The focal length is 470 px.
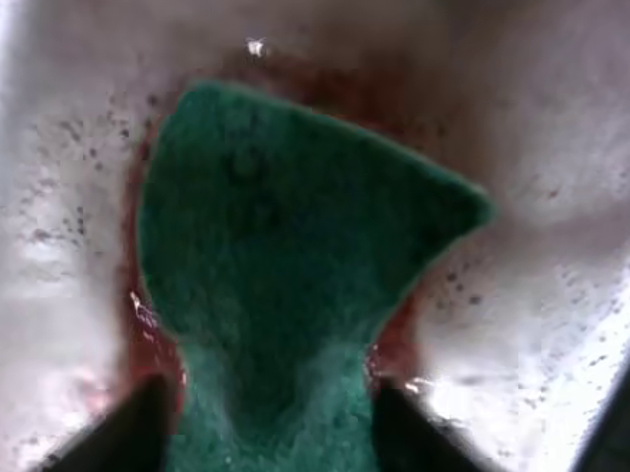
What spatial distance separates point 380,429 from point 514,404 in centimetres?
5.4

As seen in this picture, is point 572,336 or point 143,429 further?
point 572,336

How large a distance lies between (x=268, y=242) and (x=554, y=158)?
74 millimetres

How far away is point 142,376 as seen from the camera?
0.113 meters

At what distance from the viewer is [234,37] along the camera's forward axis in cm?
10.4

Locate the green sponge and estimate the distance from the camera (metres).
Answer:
(282, 263), 0.089 metres

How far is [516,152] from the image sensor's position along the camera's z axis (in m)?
0.115

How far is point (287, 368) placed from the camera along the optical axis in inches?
3.56

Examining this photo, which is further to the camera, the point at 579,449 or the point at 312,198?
the point at 579,449

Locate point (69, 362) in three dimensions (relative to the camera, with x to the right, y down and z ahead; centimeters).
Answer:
(-6.2, 3.2, 11.1)

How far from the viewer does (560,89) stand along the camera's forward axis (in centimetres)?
11.3

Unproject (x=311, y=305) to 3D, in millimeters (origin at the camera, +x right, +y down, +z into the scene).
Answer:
(-1, 13, 91)

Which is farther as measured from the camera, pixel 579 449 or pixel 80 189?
pixel 579 449

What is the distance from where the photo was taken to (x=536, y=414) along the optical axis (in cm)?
12.5

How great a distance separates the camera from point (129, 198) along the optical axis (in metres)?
0.107

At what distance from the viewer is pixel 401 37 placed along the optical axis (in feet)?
0.354

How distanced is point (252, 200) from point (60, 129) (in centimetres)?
5.3

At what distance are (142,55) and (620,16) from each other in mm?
109
